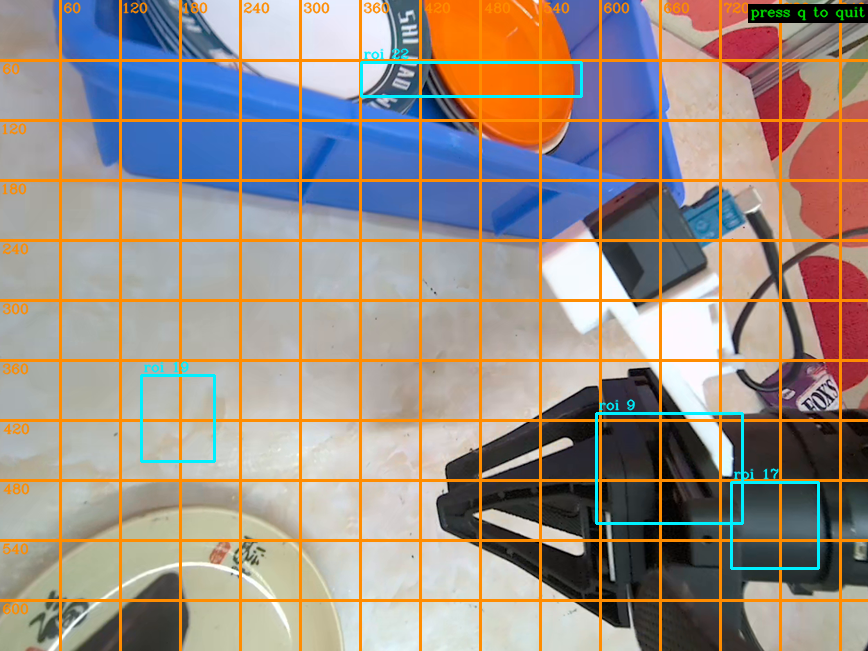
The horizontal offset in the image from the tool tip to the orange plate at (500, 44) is eight centimetres right.
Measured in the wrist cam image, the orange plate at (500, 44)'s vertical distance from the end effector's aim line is eleven centimetres up.
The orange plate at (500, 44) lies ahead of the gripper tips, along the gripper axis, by thirty-eight centimetres.
